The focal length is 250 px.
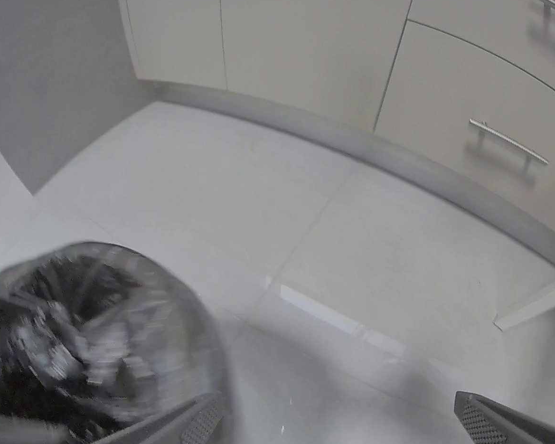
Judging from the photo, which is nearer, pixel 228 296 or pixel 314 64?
pixel 228 296

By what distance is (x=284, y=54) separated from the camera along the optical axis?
1.531 feet

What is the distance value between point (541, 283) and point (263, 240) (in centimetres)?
63.8

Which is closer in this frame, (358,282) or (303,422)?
(303,422)

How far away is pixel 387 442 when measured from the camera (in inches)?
8.69

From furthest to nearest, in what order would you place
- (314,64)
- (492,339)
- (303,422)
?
(314,64), (492,339), (303,422)

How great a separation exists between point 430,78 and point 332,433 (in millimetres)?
560

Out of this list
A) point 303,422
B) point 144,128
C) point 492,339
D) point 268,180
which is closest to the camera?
point 303,422

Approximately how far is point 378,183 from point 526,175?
0.31 m

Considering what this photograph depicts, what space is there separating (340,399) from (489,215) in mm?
529

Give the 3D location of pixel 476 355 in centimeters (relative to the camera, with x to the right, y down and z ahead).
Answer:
(32.5, 21.2, 27.7)

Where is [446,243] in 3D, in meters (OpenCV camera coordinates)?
(0.343, 0.032, 0.426)

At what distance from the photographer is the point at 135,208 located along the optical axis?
520 mm

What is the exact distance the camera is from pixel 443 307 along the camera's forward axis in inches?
13.39

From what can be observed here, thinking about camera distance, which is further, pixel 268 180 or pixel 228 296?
pixel 268 180

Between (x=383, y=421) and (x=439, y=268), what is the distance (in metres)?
0.29

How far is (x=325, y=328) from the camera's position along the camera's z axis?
1.106ft

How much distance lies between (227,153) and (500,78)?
57.4cm

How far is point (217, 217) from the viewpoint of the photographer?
1.596 feet

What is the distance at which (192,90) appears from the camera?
0.76 meters

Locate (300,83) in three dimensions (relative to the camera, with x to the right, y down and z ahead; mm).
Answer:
(37, -288, 493)

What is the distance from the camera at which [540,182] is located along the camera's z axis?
0.947ft

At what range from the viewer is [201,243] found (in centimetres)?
45.0
